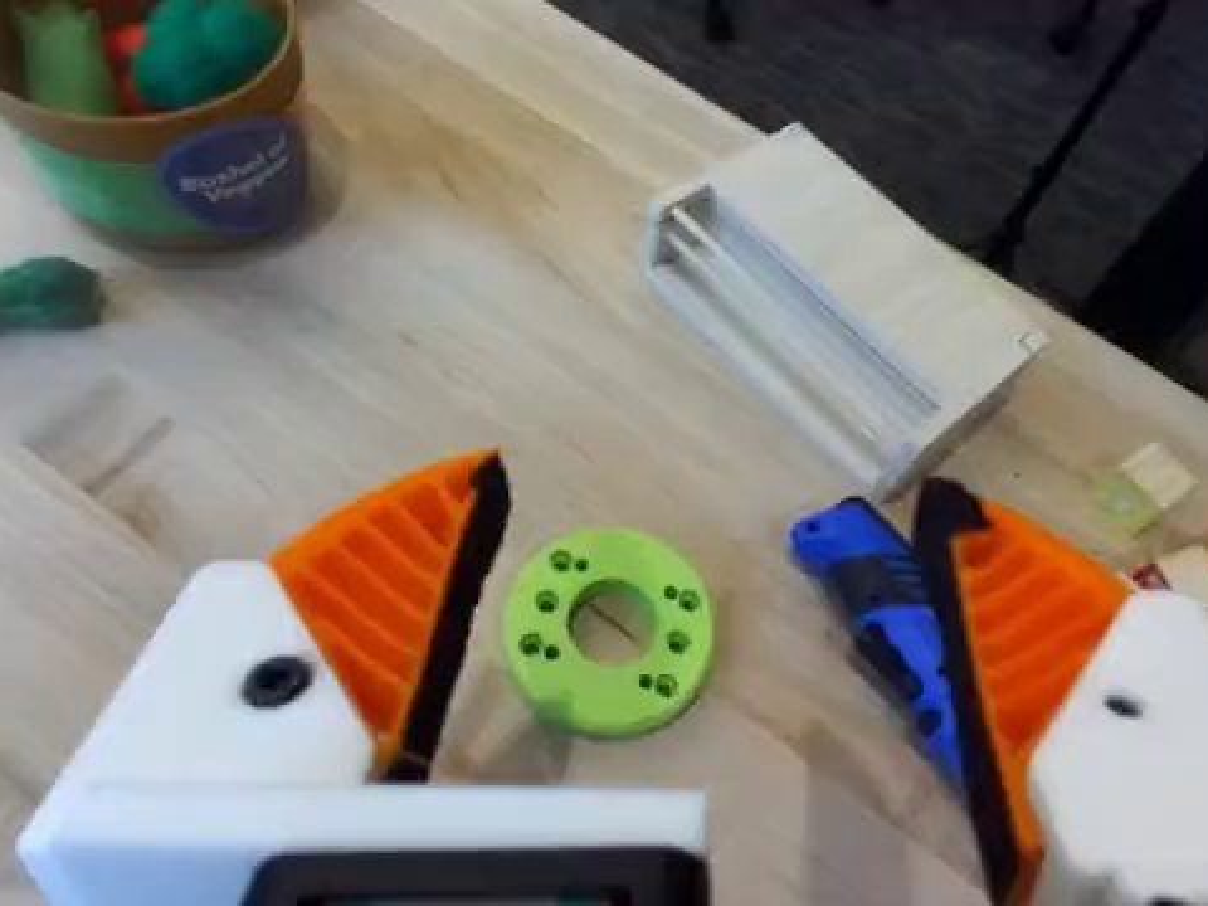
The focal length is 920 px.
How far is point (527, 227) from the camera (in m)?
0.510
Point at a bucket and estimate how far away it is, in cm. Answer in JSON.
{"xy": [184, 177], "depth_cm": 40.6}
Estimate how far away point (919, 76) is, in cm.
207.5
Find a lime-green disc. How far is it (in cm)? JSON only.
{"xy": [605, 700], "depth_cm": 36.8}
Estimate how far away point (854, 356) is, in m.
0.457
